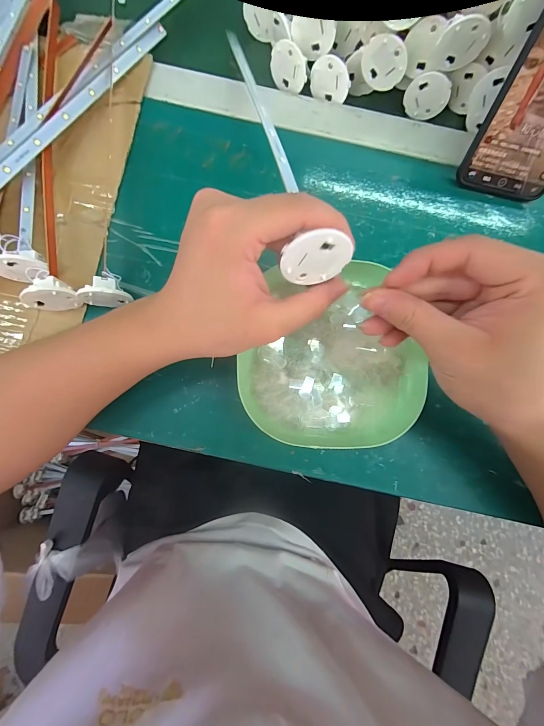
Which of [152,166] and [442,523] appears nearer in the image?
[152,166]

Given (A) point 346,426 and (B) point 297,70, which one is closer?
(A) point 346,426

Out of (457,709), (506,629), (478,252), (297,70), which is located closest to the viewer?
(478,252)

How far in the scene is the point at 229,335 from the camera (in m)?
0.17

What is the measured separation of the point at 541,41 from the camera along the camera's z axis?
0.699 ft

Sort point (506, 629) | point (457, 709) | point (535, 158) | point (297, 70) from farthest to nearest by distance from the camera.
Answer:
point (506, 629)
point (297, 70)
point (535, 158)
point (457, 709)

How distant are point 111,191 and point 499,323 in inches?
12.11

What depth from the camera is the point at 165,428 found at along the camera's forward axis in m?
0.25

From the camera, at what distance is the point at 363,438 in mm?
233

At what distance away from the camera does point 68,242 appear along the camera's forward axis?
260 millimetres

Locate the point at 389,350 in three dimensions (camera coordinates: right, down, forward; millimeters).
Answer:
(92, -10, 240)

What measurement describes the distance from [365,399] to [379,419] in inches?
0.72

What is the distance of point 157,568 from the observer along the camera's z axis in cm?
31.0

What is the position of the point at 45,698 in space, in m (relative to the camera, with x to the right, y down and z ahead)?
(-0.126, 0.187, 0.171)

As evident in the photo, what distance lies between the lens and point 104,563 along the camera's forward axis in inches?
16.58

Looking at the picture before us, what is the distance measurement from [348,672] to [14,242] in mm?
410

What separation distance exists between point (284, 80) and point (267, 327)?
282 mm

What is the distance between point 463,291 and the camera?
170 mm

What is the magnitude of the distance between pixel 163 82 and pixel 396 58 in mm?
207

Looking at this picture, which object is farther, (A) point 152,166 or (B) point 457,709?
(A) point 152,166

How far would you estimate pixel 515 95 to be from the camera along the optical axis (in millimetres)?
232

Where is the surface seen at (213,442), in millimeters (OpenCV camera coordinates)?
(-47, 65, 248)

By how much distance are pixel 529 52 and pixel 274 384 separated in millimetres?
299
